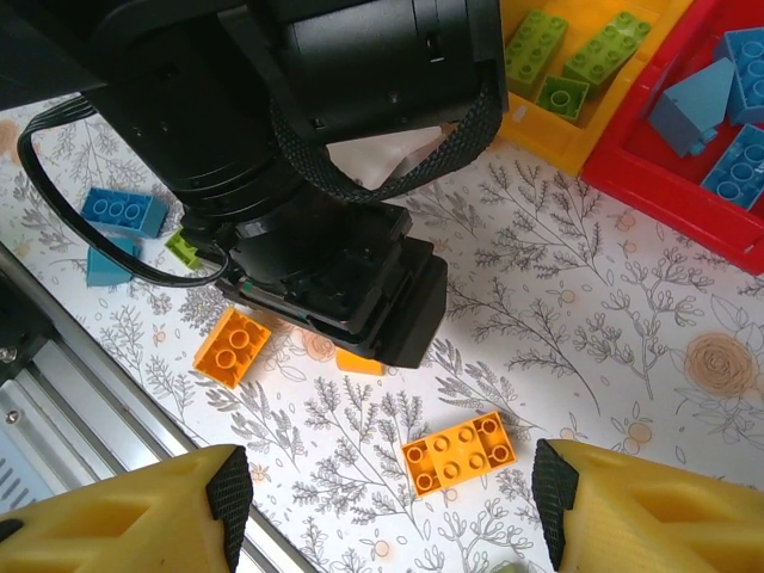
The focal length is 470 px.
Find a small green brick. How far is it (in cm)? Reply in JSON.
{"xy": [564, 94], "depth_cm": 33.1}
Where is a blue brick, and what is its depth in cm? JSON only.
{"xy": [128, 214], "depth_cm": 37.5}
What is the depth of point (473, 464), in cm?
27.6
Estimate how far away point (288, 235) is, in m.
0.175
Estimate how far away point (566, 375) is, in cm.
29.9
